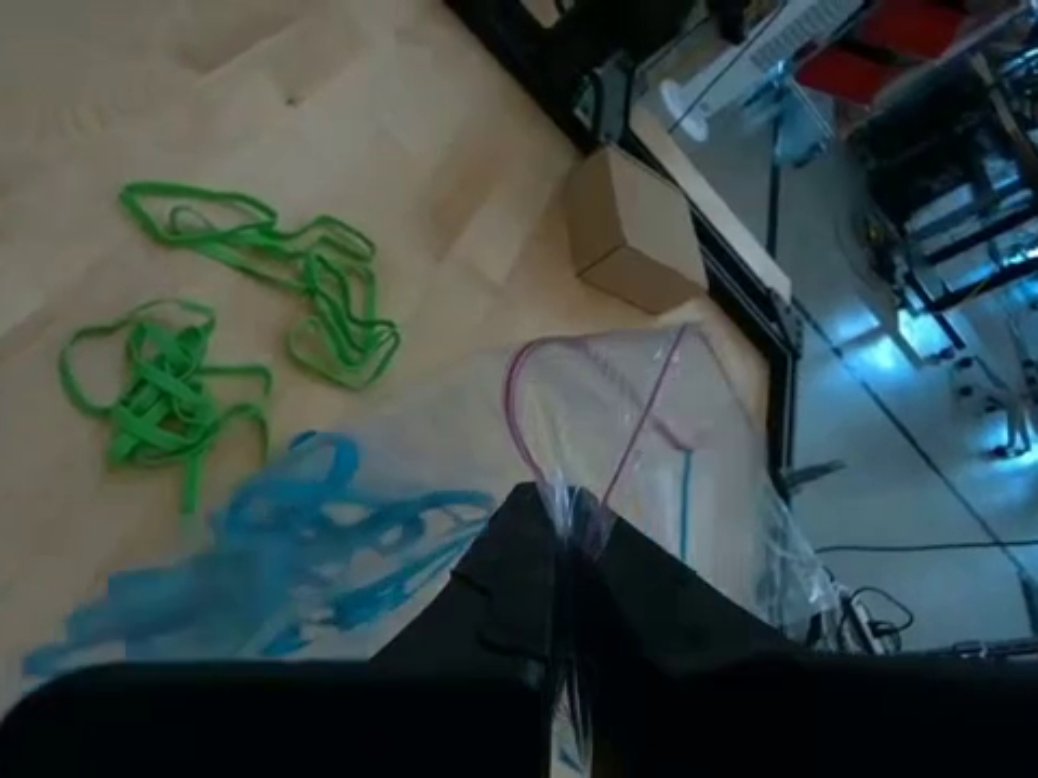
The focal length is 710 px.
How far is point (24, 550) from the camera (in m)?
0.249
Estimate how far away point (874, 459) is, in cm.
290.4
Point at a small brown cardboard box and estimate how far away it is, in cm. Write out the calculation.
Position in the image: (636, 256)
Opposite edges: (609, 148), (650, 311)
Span in the image = √((650 − 609)² + (311 − 148)²) = 168 px
Actual span ≈ 13.7 cm
Distance = focal length × actual span ÷ span in the image = 710 × 13.7 ÷ 168 = 57.9 cm
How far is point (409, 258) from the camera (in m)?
0.441
